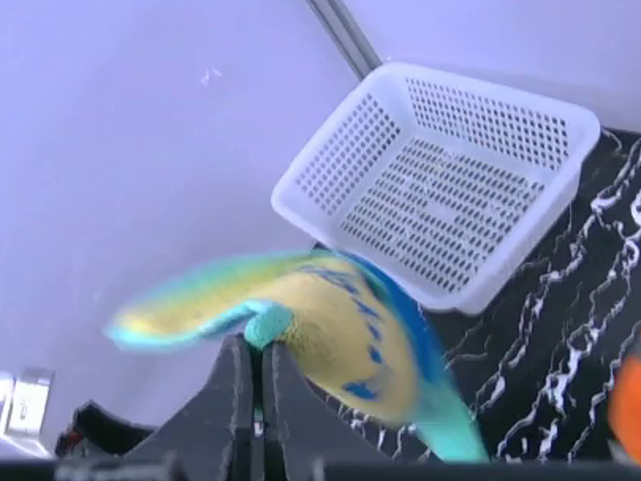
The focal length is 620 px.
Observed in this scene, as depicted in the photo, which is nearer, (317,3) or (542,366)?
(542,366)

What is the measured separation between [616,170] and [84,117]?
0.603 m

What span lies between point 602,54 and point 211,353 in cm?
61.8

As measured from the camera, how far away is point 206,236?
0.838m

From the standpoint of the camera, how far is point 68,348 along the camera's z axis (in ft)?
2.451

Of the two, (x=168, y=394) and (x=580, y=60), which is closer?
(x=580, y=60)

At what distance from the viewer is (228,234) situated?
859mm

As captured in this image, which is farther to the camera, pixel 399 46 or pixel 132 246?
pixel 399 46

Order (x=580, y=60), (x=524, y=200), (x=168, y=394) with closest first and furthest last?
(x=580, y=60) → (x=524, y=200) → (x=168, y=394)

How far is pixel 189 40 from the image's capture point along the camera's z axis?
73.8 cm

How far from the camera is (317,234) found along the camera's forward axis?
0.790 m

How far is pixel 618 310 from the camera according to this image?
2.115 feet

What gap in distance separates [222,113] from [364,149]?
0.719 ft

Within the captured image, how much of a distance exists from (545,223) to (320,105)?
1.196 feet

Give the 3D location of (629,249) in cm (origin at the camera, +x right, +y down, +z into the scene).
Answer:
(32.1, 1.0, 67.5)

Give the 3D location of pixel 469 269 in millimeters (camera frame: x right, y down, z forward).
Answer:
(174, 35, 750)

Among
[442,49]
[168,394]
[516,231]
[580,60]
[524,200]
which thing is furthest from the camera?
[168,394]

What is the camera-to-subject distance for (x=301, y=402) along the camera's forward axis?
100 mm

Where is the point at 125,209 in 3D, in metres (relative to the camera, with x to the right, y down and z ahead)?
(-0.240, -0.038, 0.747)

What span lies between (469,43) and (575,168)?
0.742ft

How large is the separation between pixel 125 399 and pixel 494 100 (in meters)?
0.610

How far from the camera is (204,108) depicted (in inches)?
30.71

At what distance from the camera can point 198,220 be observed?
820 mm
